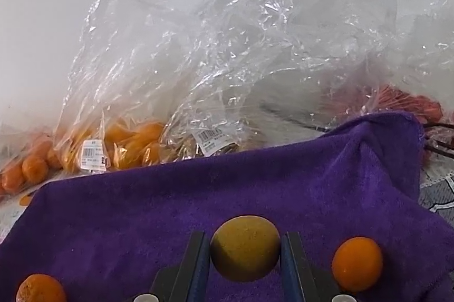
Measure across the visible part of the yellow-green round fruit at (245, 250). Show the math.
Actual size ~ 2.6 cm
Edges: (245, 215), (245, 281)
Apparent size = 281 - 215 = 66 px
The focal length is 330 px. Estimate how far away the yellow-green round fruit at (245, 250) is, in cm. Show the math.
Distance = focal length * actual size / apparent size = 330 * 2.6 / 66 = 13.0 cm
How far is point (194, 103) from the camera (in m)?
0.32
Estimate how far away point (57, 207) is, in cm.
28.6
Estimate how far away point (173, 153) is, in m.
0.33
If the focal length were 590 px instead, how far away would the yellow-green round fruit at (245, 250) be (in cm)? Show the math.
Distance = focal length * actual size / apparent size = 590 * 2.6 / 66 = 23.2 cm
